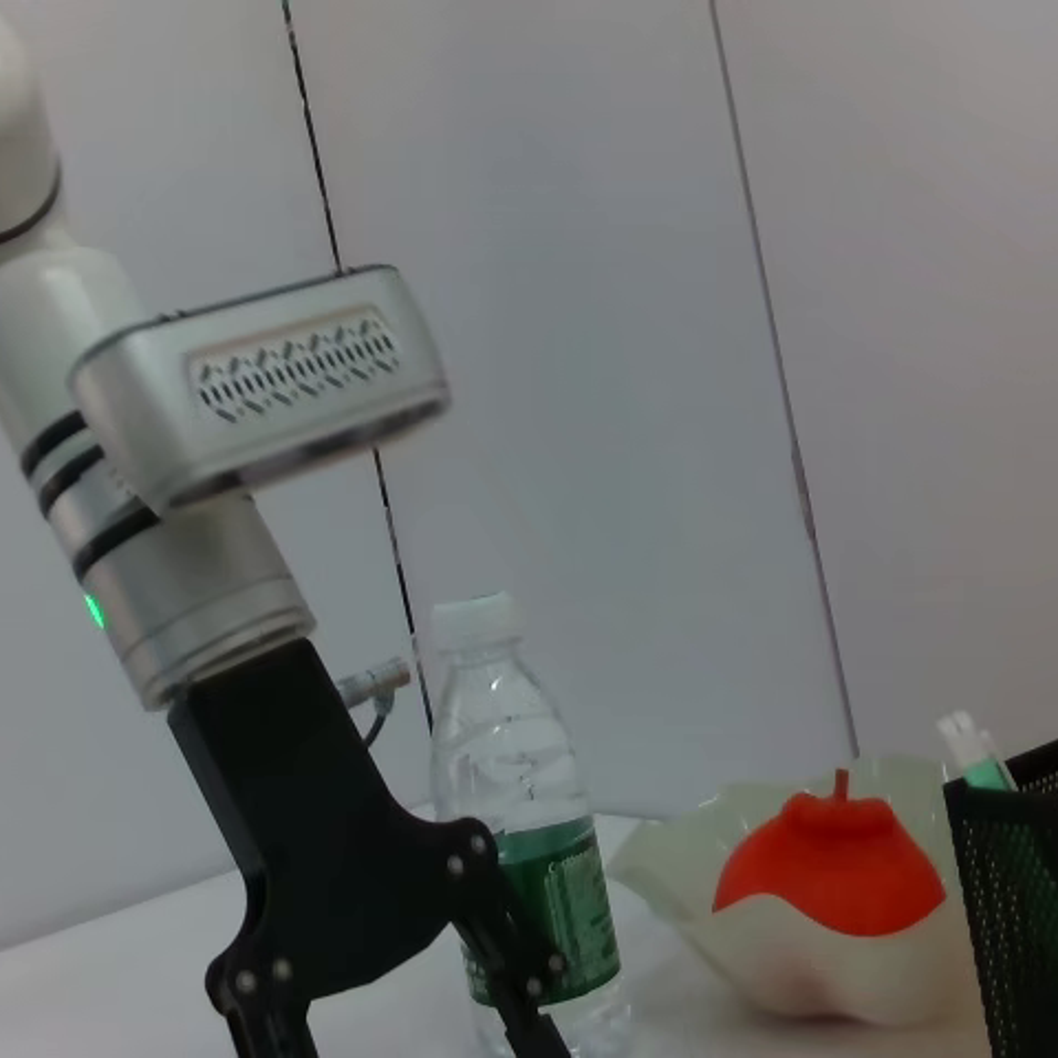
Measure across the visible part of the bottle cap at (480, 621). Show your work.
Physical size ≈ 3.5 cm
Edge pixels: (432, 630), (521, 614)
Size in pixels = √((521 - 432)² + (630 - 614)²) = 90 px
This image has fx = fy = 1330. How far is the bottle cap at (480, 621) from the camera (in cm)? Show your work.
Distance = focal length × physical size / size in pixels = 1330 × 3.5 / 90 = 51.7 cm
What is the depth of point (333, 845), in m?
0.366
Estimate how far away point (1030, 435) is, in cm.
59.0
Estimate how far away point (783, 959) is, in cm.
47.1
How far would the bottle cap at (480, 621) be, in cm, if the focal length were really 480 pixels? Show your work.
Distance = focal length × physical size / size in pixels = 480 × 3.5 / 90 = 18.7 cm
